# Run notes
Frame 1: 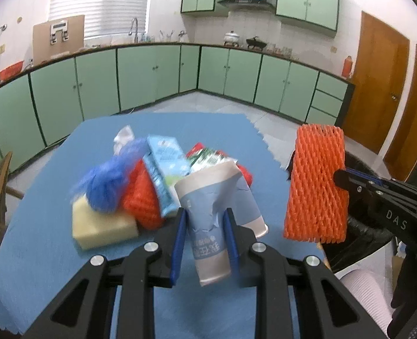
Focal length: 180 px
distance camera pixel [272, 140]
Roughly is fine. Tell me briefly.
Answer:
That's 1584 millimetres.
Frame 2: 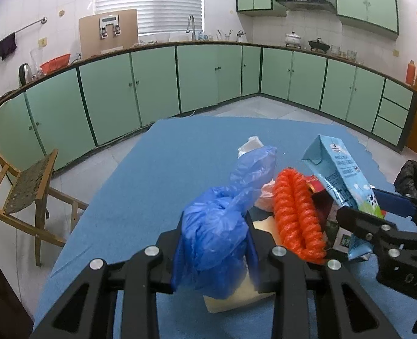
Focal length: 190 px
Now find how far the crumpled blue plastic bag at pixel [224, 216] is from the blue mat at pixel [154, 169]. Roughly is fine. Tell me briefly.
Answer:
Close to 246 millimetres.
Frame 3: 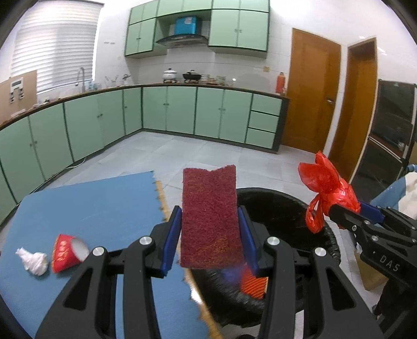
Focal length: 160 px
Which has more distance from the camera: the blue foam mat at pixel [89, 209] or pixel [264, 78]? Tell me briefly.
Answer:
Farther: pixel [264, 78]
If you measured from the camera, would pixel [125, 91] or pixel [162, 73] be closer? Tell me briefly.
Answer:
Pixel [125, 91] is in front.
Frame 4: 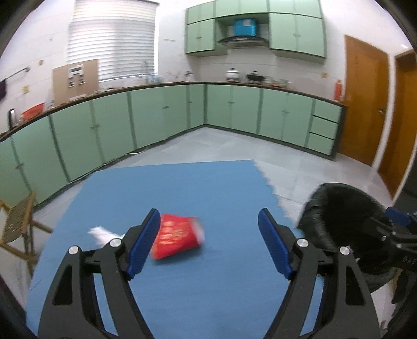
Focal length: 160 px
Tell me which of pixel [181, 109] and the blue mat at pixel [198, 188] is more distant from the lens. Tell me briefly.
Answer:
Pixel [181, 109].
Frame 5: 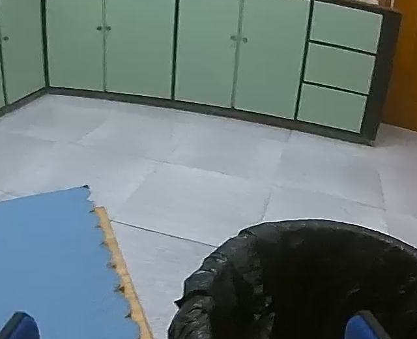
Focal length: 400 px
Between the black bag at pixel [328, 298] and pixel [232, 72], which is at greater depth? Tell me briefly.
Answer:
Looks like pixel [232, 72].
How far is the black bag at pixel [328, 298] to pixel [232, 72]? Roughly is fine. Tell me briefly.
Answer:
Roughly 1840 millimetres.
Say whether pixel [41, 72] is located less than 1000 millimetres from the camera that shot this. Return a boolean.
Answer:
false
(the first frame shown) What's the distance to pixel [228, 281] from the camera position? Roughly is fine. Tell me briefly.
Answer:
Around 179 millimetres.
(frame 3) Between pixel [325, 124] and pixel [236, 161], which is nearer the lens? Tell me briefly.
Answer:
pixel [236, 161]
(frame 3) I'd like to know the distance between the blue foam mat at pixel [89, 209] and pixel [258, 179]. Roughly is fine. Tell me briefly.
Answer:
approx 1397 millimetres
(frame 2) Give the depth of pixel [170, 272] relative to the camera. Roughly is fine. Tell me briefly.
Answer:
67 millimetres or so.
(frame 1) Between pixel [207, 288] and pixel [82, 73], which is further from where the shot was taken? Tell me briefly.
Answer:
Pixel [82, 73] is the farther one.
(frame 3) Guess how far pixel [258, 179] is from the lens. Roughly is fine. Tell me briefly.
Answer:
Maybe 1491 millimetres.
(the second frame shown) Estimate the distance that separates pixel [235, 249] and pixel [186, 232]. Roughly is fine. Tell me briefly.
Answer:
Straight line: 27 millimetres.
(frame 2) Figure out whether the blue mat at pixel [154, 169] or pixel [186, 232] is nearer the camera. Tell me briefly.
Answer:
Pixel [186, 232], I think.
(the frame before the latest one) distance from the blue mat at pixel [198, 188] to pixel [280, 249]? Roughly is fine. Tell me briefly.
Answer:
I'd say 328 millimetres.
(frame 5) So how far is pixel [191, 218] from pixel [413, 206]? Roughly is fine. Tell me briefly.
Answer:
Best guess: 987 millimetres.
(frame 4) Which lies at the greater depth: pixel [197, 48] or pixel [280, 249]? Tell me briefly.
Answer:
That's pixel [197, 48].
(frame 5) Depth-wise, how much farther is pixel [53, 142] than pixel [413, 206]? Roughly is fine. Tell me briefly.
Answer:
288 millimetres farther.
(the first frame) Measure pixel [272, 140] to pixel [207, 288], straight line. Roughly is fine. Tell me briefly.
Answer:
The distance is about 1589 millimetres.
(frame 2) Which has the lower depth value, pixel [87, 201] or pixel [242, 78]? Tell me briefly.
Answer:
Pixel [87, 201], I think.
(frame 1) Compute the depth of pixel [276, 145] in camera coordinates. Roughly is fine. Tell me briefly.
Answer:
Maybe 1514 millimetres.
